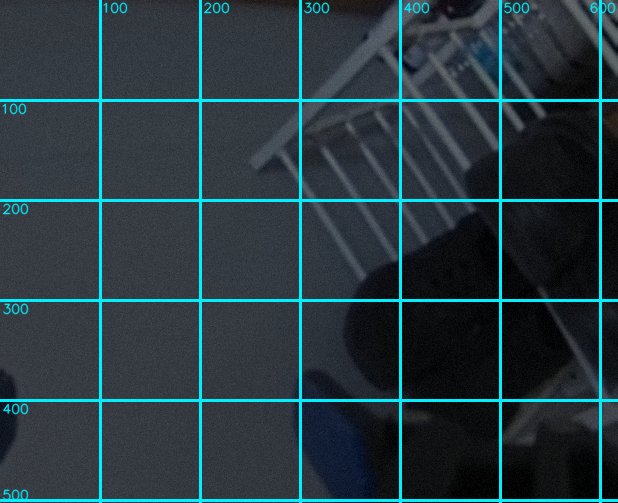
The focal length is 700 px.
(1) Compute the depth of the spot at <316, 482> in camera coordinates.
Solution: Roughly 61.8 cm.
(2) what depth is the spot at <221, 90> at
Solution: Roughly 77.8 cm.
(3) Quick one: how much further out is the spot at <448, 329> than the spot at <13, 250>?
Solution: Roughly 10.4 cm.
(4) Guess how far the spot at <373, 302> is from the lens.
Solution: Roughly 64.8 cm.
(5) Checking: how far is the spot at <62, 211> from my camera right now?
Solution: Roughly 59.1 cm.
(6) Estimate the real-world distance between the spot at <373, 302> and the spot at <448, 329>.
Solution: Roughly 7.9 cm.
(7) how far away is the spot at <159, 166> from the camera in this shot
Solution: Roughly 67.6 cm.
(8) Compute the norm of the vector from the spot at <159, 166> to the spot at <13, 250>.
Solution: Roughly 18.4 cm.
